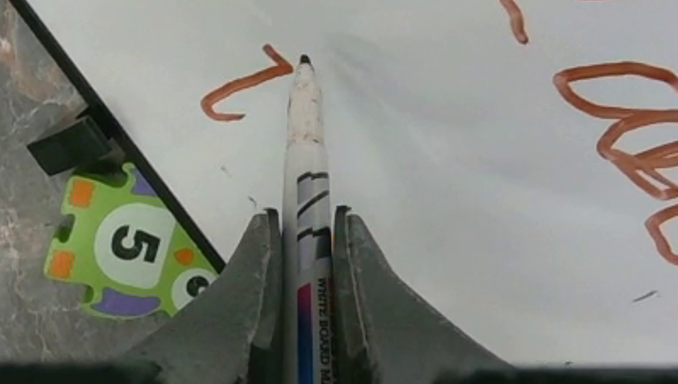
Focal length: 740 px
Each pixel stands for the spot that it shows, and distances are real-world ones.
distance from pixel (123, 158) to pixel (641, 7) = 16.9 cm
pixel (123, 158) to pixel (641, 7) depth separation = 8.8 cm
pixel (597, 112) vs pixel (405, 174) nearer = pixel (597, 112)
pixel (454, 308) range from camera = 22.9 cm
